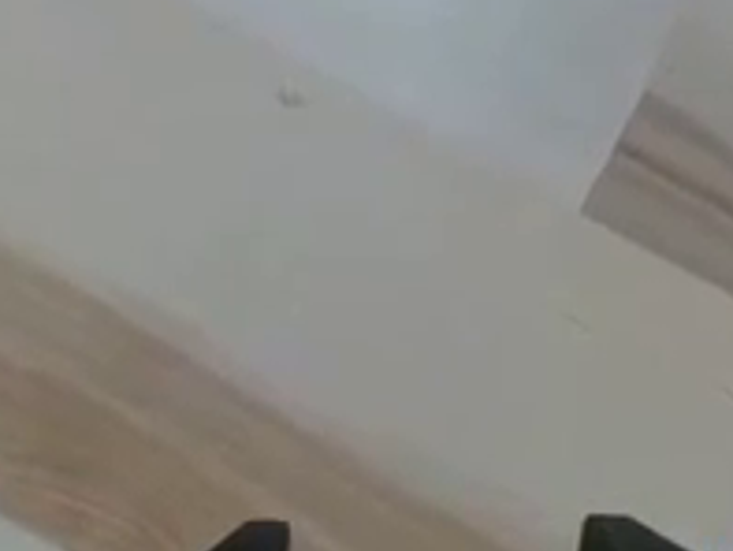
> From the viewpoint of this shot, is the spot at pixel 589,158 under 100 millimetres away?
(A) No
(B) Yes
A
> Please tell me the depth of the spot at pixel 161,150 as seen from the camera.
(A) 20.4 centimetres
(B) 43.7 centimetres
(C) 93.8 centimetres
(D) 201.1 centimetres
A
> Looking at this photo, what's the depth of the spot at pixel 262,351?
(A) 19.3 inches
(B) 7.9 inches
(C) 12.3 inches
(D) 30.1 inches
B
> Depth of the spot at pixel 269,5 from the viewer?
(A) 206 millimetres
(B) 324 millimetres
A
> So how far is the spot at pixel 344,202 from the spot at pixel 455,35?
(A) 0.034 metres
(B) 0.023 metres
A
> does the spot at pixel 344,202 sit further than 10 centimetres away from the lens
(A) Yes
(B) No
A
